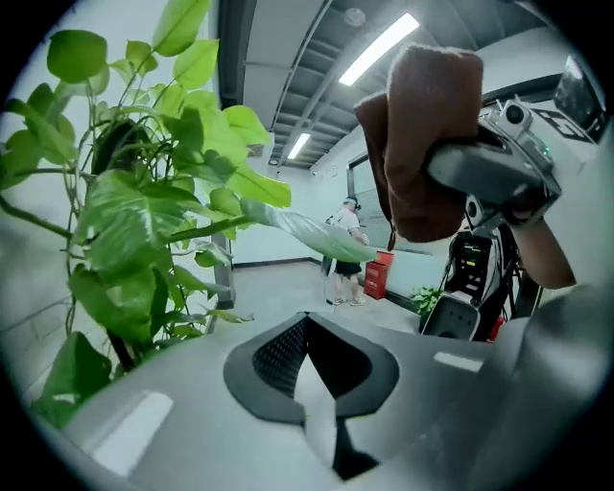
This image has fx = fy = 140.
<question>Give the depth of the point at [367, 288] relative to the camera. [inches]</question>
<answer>approximately 93 in</answer>
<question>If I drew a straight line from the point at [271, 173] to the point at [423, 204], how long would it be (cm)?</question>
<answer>approximately 467 cm</answer>
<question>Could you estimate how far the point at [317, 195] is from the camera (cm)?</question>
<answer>approximately 424 cm</answer>
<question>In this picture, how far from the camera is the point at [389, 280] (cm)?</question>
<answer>approximately 223 cm</answer>
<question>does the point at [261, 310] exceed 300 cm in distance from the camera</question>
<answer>no</answer>
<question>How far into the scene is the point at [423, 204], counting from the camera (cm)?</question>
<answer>approximately 8 cm</answer>
